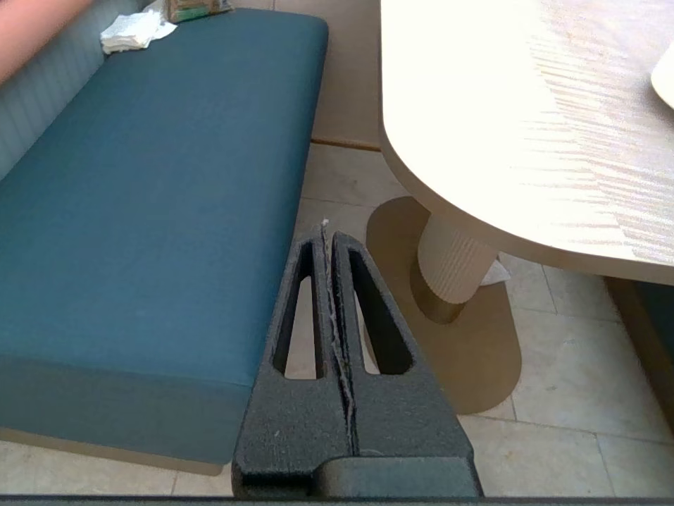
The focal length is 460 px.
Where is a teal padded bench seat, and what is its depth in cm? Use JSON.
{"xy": [127, 197], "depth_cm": 78.1}
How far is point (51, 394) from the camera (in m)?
0.677
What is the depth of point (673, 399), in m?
1.075
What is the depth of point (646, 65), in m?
0.571
